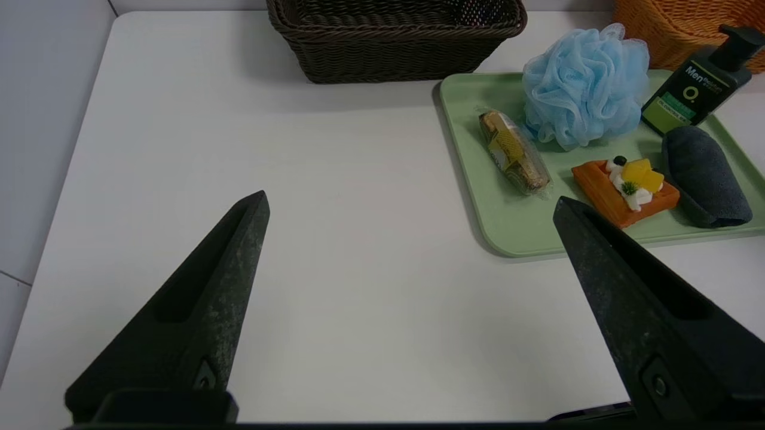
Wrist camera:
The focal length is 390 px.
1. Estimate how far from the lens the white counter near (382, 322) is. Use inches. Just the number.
13.9
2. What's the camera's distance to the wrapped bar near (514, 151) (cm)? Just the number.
42.8
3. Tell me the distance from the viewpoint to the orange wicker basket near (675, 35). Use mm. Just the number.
488
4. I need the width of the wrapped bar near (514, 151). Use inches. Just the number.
1.7
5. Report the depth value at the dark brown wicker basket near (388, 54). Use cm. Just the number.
45.6
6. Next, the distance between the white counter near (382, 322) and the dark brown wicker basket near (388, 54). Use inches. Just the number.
12.1
